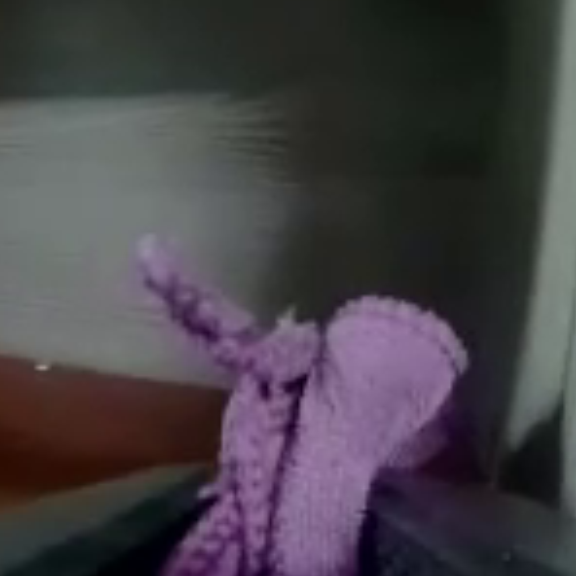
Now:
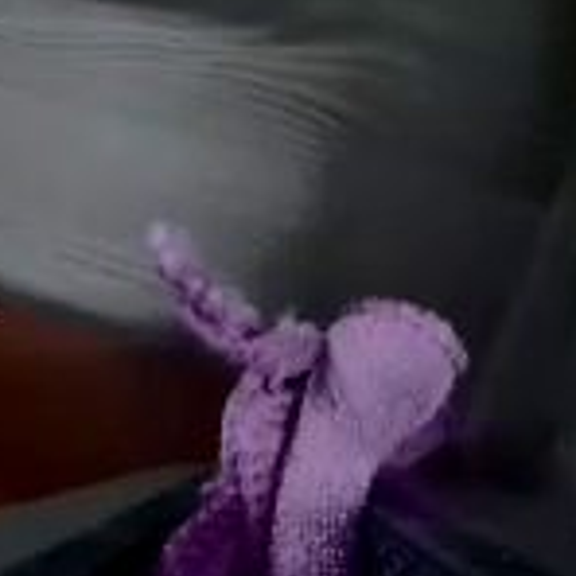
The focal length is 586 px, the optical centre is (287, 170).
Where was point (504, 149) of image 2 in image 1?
[458, 148]
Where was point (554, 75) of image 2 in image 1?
[485, 73]
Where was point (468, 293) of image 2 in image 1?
[460, 283]
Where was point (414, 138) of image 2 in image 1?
[378, 155]
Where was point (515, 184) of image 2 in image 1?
[476, 176]
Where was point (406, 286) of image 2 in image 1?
[398, 287]
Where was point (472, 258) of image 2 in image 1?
[456, 251]
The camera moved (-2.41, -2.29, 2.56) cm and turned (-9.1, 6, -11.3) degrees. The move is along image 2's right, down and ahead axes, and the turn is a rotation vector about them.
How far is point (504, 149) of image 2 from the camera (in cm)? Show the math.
Match in image 1: (458, 148)
Lens distortion: too large to triangulate
Depth ≈ 17.1 cm
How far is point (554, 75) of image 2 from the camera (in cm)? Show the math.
Match in image 1: (485, 73)
Lens distortion: too large to triangulate
Depth ≈ 16.4 cm
